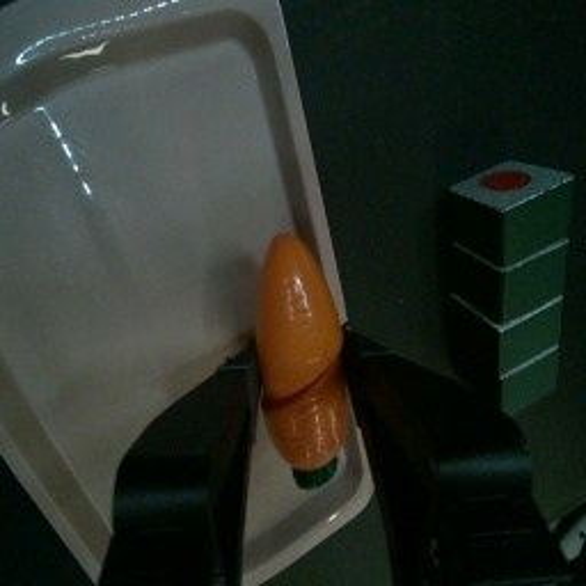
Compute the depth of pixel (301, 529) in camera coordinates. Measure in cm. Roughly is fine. It's 20cm away.
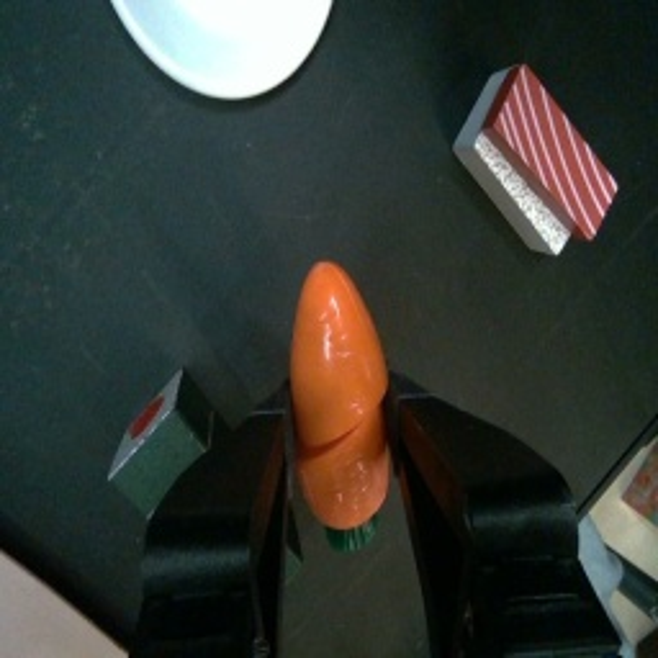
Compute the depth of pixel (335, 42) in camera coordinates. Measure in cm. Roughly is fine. It's 20cm away.
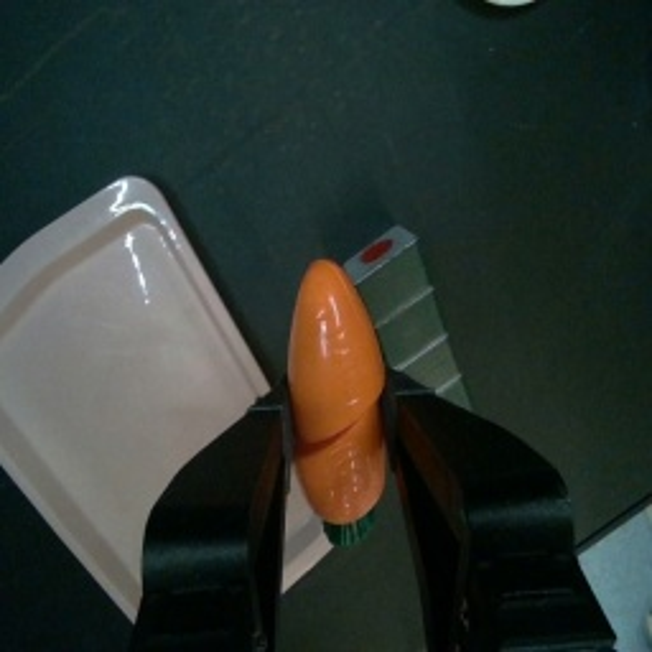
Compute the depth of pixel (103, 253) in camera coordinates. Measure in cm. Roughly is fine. It's 20cm away.
